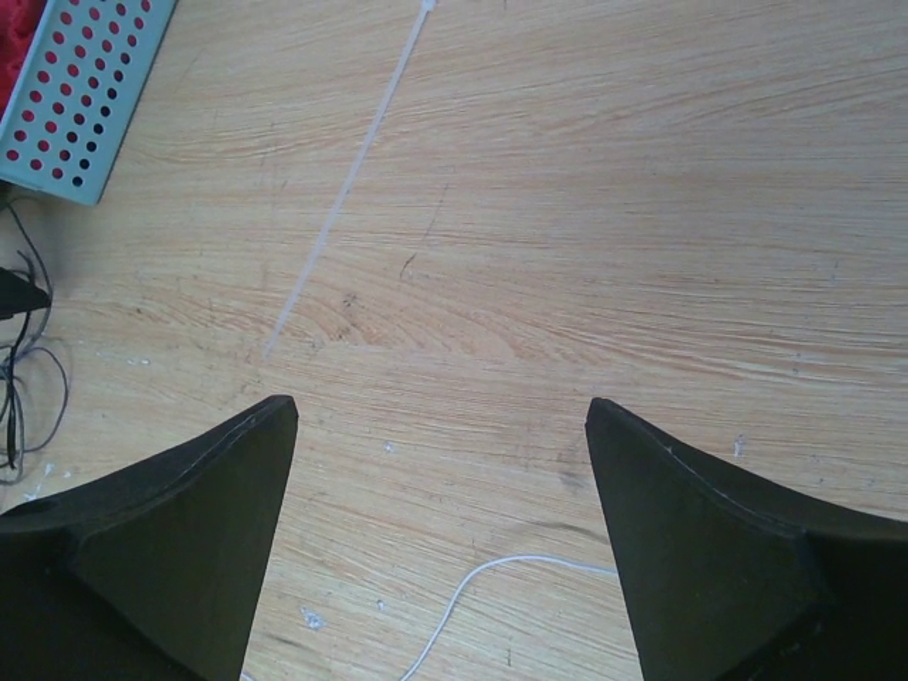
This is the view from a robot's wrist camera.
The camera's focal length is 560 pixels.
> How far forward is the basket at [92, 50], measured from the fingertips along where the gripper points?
approximately 340 mm
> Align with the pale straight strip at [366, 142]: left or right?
left
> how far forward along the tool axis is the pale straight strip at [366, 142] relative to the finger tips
approximately 236 mm
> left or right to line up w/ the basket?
left
